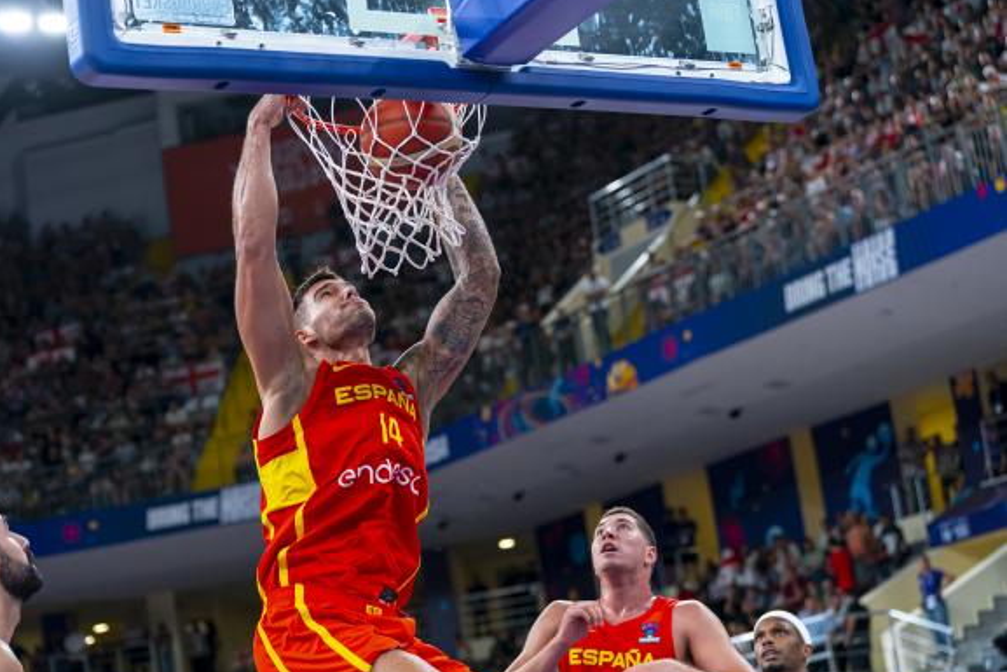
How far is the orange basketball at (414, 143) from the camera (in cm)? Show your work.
Opposite edges: (359, 141), (457, 141)
Physical span ≈ 33.7 cm
Apparent span = 457 - 359 = 98 px
Focal length ≈ 1790 px
Depth = focal length × physical span / apparent span = 1790 × 33.7 / 98 = 615.5 cm
